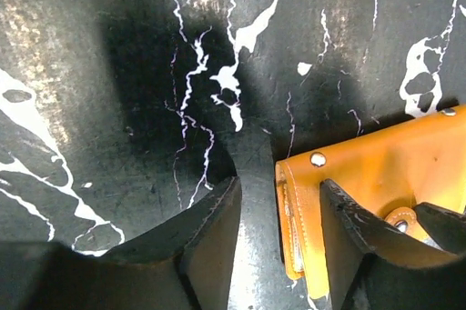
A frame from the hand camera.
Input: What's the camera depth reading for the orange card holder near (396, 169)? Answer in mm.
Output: 166 millimetres
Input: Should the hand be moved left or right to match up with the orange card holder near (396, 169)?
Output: right
